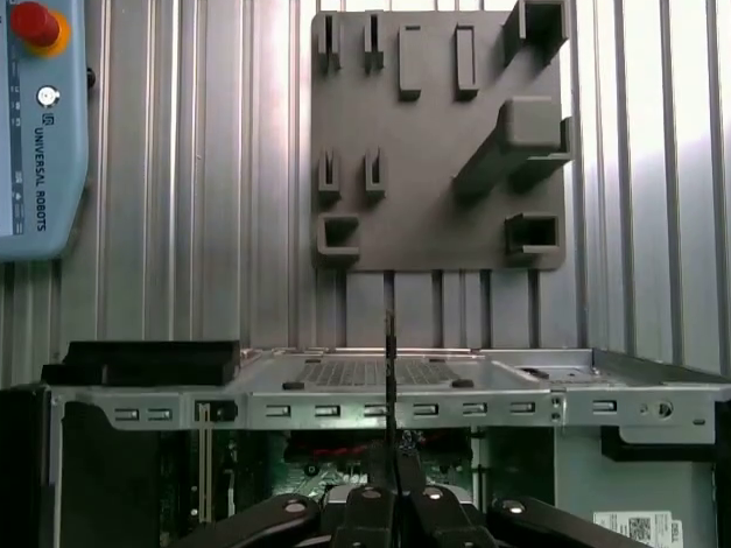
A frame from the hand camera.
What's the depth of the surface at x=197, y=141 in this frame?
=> 38.5cm
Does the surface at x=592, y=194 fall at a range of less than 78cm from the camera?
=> yes
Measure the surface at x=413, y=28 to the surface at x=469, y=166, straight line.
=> 13.9cm
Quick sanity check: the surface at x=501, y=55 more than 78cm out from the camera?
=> no
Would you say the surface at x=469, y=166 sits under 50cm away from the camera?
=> yes
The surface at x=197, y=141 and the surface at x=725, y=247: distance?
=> 44.9cm
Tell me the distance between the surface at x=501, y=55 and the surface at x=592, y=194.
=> 13.8cm
